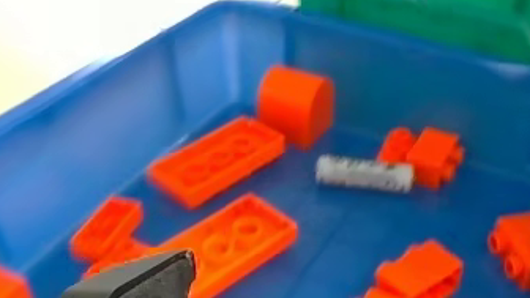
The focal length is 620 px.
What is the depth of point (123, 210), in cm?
26.5
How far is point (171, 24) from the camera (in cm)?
30.2
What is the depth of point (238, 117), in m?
0.343
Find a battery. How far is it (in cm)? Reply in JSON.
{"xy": [365, 171], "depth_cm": 29.3}
